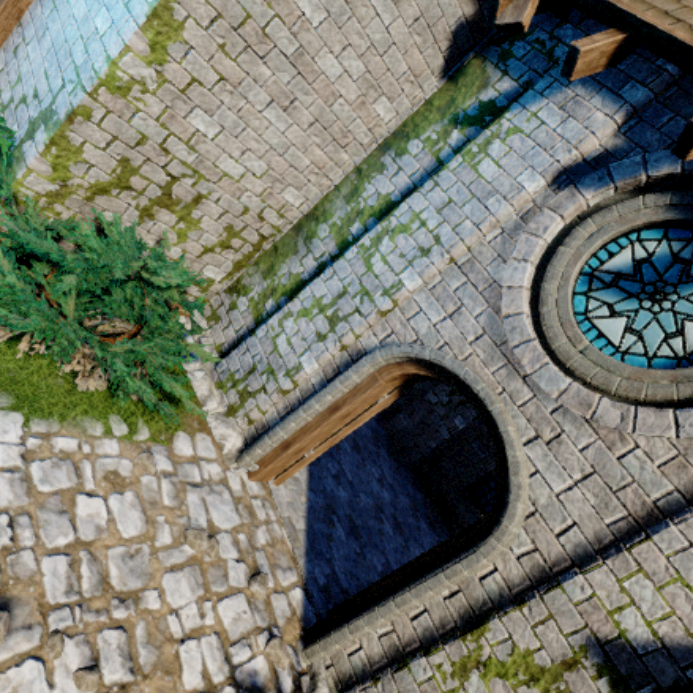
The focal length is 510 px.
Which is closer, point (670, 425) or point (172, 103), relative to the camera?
point (670, 425)

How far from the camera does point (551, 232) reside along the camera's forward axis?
491cm

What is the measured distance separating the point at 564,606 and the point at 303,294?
396 centimetres

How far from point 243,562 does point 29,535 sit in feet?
6.82

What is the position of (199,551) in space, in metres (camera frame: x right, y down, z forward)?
(-1.42, 1.95, 4.81)

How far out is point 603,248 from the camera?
4.88 meters

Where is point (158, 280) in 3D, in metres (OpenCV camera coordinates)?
(-2.01, -0.71, 5.22)

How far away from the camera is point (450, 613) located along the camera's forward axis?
14.9ft

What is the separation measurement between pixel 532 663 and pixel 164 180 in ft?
18.4

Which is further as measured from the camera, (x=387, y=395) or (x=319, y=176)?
(x=319, y=176)

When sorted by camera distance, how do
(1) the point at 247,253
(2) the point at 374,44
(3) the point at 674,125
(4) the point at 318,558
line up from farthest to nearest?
(1) the point at 247,253, (4) the point at 318,558, (2) the point at 374,44, (3) the point at 674,125

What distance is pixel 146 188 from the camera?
5339 millimetres

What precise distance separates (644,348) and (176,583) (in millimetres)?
4559

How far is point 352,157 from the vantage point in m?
6.36

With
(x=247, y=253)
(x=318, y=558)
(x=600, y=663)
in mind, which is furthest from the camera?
(x=247, y=253)

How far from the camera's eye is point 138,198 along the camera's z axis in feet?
17.7

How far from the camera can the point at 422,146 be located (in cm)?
601

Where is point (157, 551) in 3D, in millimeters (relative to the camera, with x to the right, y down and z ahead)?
(-1720, 1841, 4505)

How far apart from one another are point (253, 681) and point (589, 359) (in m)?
4.03

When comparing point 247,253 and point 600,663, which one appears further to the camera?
point 247,253

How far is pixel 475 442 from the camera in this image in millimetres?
10374

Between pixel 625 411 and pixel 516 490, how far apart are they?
1.07 m

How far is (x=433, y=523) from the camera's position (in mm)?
9878
